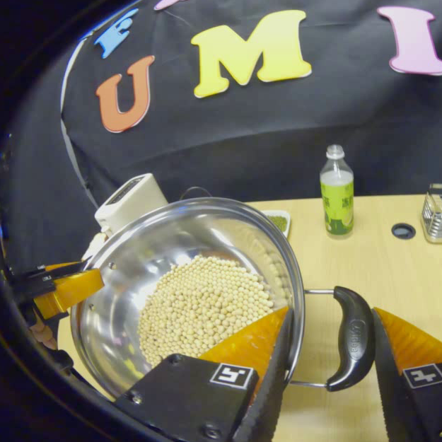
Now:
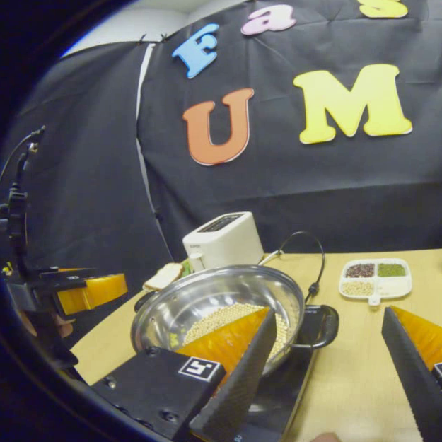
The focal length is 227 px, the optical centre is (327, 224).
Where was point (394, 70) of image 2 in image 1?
[300, 14]
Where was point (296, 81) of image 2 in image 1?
[194, 40]
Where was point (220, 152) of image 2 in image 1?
[127, 118]
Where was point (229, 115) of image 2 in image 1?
[133, 83]
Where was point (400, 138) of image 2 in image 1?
[298, 81]
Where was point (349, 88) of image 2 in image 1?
[245, 38]
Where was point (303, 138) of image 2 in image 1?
[197, 92]
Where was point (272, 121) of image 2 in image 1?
[171, 81]
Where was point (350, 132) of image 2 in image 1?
[243, 81]
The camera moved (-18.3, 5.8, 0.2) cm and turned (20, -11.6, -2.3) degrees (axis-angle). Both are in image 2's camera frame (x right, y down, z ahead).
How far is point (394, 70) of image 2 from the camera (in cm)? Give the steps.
Match in image 1: (300, 14)
Lens distortion: too large to triangulate
Estimated depth ~ 56.7 cm
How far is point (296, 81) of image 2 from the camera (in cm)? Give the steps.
Match in image 1: (194, 40)
Lens distortion: too large to triangulate
Estimated depth ~ 63.0 cm
